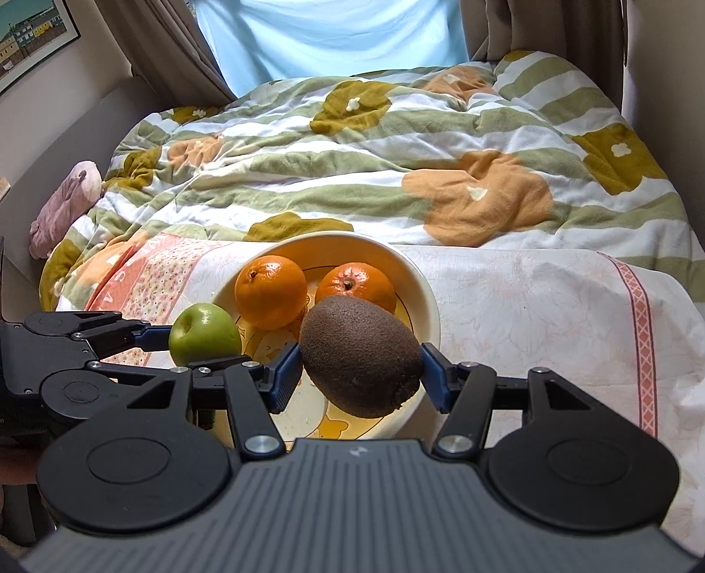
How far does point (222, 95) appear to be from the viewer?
135.5 cm

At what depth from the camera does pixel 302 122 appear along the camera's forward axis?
904 millimetres

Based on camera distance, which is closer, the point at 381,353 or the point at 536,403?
the point at 536,403

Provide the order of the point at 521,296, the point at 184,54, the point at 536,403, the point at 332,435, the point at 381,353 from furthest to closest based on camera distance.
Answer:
1. the point at 184,54
2. the point at 521,296
3. the point at 332,435
4. the point at 381,353
5. the point at 536,403

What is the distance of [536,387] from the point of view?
0.077 m

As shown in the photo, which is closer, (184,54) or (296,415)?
(296,415)

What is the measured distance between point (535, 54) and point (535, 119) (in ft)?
1.150

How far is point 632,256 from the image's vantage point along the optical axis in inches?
14.65

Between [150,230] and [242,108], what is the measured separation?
0.658m

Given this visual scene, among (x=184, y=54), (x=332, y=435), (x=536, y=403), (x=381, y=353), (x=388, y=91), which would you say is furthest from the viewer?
(x=184, y=54)

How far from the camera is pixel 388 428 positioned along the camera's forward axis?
0.526 ft

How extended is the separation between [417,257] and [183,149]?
106.8 centimetres

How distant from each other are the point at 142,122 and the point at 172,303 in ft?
4.150

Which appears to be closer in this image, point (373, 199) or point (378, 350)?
point (378, 350)

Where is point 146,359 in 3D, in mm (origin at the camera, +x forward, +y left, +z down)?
(301, 232, 98)

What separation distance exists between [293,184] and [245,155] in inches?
10.38

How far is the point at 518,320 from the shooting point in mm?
229

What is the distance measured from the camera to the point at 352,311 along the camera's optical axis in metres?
0.130

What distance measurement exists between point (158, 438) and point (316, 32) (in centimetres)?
155.9

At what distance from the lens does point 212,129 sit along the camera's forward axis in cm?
111.4

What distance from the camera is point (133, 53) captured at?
1.109 m

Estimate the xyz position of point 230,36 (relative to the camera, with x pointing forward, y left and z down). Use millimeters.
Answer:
(1213, 616, -1145)

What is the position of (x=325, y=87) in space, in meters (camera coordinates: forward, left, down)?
(0.954, 0.100, -0.600)
